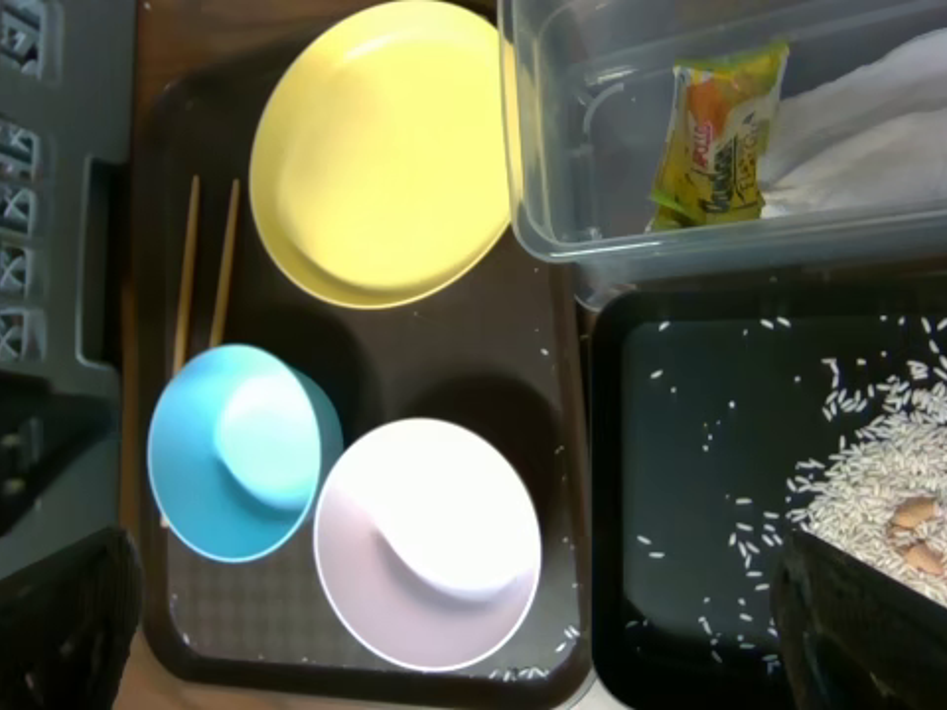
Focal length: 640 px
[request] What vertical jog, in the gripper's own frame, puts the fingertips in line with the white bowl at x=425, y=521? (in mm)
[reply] down by 162 mm
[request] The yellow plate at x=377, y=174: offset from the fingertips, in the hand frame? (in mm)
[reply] left by 45 mm / up by 8 mm / forward by 327 mm
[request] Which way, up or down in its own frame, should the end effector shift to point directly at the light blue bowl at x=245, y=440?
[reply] down
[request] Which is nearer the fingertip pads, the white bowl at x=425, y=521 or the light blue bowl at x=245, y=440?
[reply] the white bowl
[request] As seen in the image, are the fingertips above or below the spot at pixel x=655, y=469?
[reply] below
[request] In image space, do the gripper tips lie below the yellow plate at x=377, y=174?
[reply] yes
